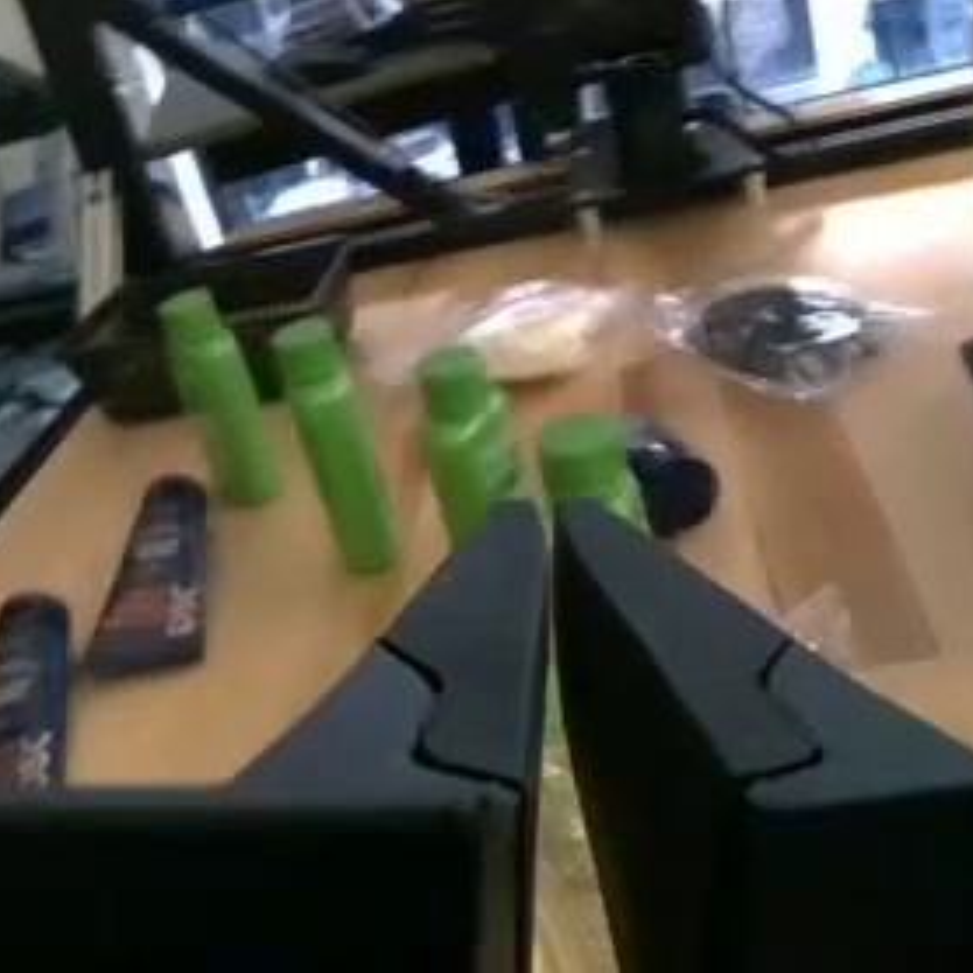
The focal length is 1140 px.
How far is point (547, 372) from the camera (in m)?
0.551
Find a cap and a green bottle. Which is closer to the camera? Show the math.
Cap: pixel (449, 376), depth ≈ 35.7 cm
Green bottle: pixel (309, 355), depth ≈ 41.3 cm
Comparison: 35.7 < 41.3
Answer: cap
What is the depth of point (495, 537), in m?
0.096
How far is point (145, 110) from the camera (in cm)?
77.9
